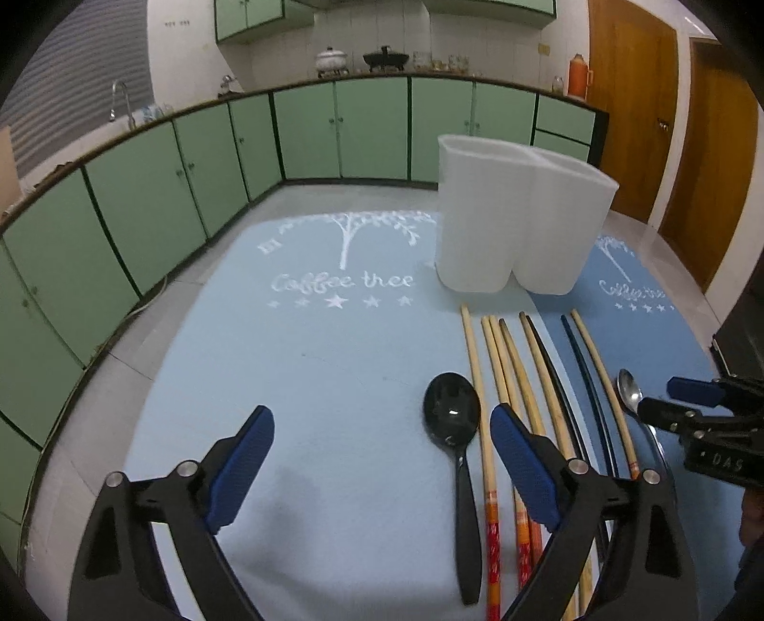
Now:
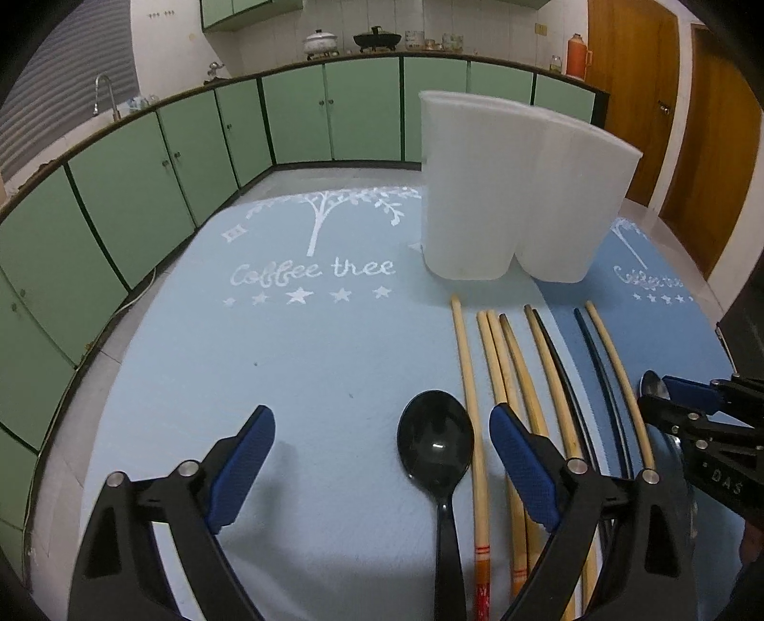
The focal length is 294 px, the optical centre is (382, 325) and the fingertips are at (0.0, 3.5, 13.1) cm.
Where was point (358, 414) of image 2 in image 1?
[387, 397]
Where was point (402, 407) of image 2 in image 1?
[424, 387]
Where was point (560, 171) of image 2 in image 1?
[549, 205]
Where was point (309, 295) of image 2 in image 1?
[345, 301]
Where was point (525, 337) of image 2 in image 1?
[521, 339]
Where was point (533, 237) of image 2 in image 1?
[527, 258]
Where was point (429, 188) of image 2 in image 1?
[444, 218]
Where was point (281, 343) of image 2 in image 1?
[324, 339]
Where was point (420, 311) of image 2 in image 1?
[436, 316]
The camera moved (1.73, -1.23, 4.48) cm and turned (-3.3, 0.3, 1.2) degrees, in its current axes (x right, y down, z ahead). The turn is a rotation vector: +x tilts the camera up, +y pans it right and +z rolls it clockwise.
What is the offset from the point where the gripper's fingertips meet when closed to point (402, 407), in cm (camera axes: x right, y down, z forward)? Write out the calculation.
In image 1: (424, 387)
Lens distortion: small
Without the rotation = (424, 387) rotated by (3.3, -0.3, -1.2) degrees = (423, 369)
Disparity in y = 369 - 407 = -38 px
Pixels from centre = 369 - 325 = 44 px
Depth = (focal length × move down - pixels from centre × move ahead) / disparity = (294 × (-1.23) - 44 × 4.48) / (-38) = (-361.62 - 197.12) / (-38) = -558.74 / (-38) = 14.7 cm
Right of the camera = (x - centre x) × depth / focal length = (402 - 382) × 14.7 / 294 = 1.0 cm
Down from the camera = (y - centre y) × depth / focal length = (407 - 325) × 14.7 / 294 = 4.1 cm
Offset = (right, down, depth) - fingertips = (1.0, 4.1, 14.7) - (0.0, 3.5, 13.1) = (1.0, 0.6, 1.6) cm
Between the fingers? maybe
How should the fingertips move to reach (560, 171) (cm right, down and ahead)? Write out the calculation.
In image 1: (549, 205)
Lens distortion: too large to triangulate
Depth ≈ 13.7 cm
Right of the camera ≈ 11.0 cm
Down from the camera ≈ -9.4 cm
Offset = (right, down, depth) - fingertips = (11.0, -9.4, 13.7) - (0.0, 3.5, 13.1) = (11.0, -12.9, 0.6) cm
Between the fingers? no
